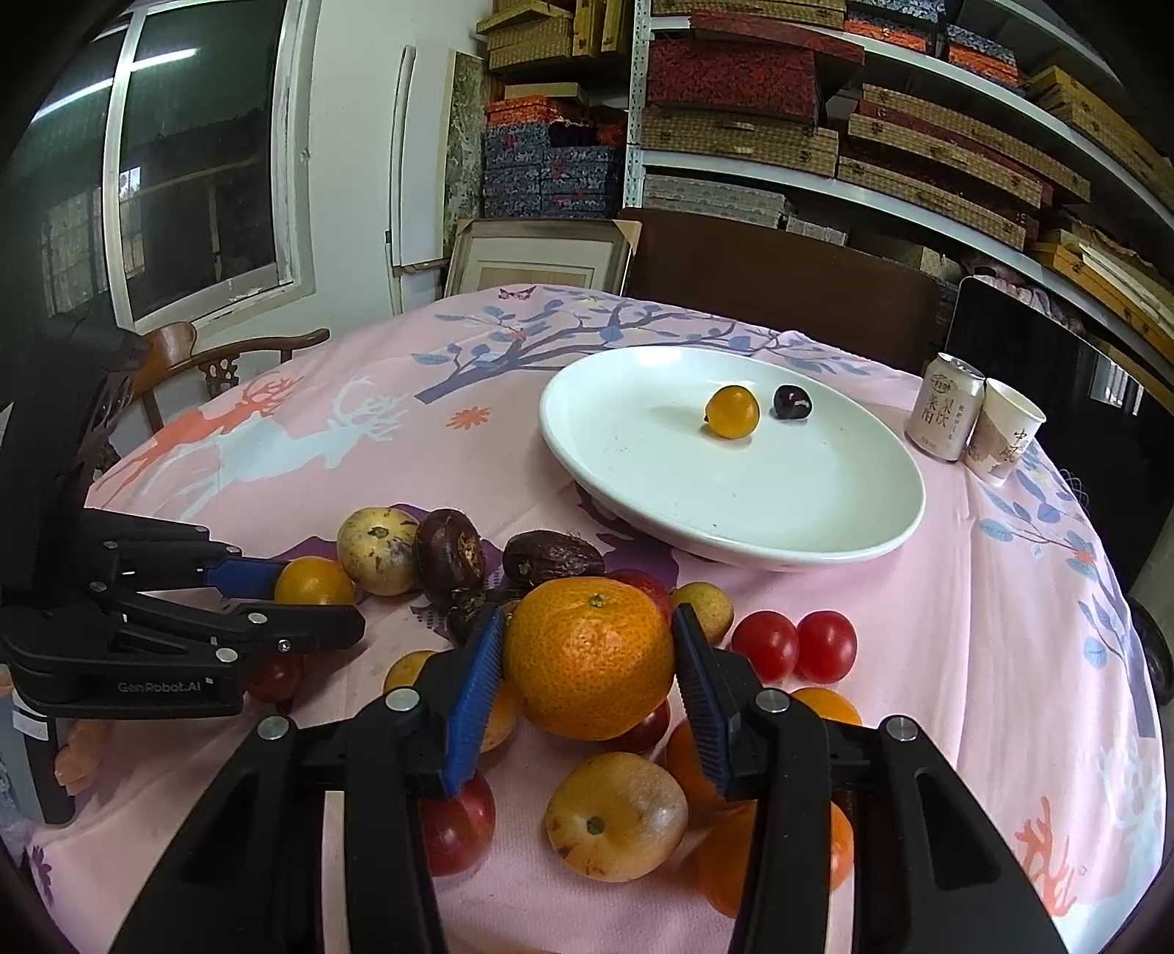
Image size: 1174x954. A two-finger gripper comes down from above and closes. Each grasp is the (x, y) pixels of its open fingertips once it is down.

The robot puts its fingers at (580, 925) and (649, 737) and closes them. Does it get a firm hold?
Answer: No

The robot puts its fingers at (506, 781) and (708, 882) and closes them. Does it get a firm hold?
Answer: Yes

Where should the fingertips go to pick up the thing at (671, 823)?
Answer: [[525, 784], [699, 862]]

